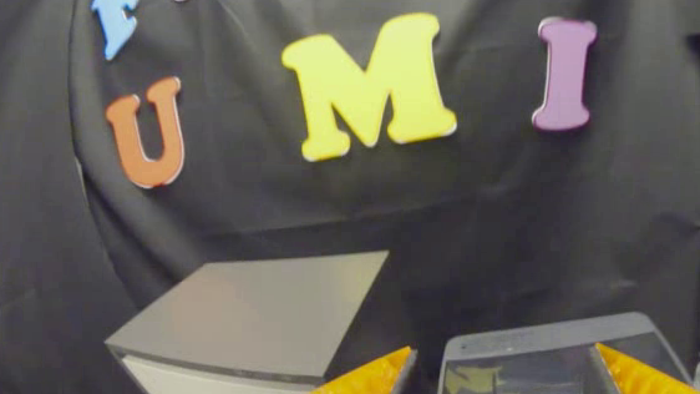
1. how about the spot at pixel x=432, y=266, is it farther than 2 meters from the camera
No.
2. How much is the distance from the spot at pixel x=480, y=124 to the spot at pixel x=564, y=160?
Roughly 0.23 meters.
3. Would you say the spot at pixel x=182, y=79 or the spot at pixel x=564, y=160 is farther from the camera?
My answer is the spot at pixel x=182, y=79.
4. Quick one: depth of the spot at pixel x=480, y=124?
It's about 0.84 meters away.
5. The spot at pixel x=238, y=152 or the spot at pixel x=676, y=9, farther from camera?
Probably the spot at pixel x=238, y=152.
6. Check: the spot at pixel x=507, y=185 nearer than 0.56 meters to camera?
No.
